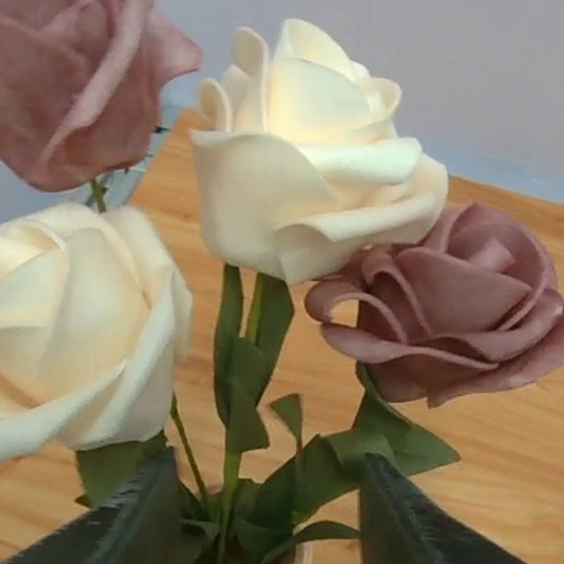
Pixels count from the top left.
Prompt: the depth at the dusty purple rose near (471, 328)?
A) 0.7 in
B) 4.8 in
C) 2.5 in
D) 1.3 in
Response: B) 4.8 in

Prompt: Find the true width of the dusty purple rose near (471, 328).
A) 1.5 in
B) 2.6 in
Response: A) 1.5 in

Prompt: Say the depth of the white rose near (58, 337).
A) 2.2 in
B) 4.3 in
C) 8.3 in
Response: B) 4.3 in

Prompt: how far the dusty purple rose near (471, 328) from the white rose near (58, 337)
A) 2.7 in
B) 1.4 in
Response: A) 2.7 in

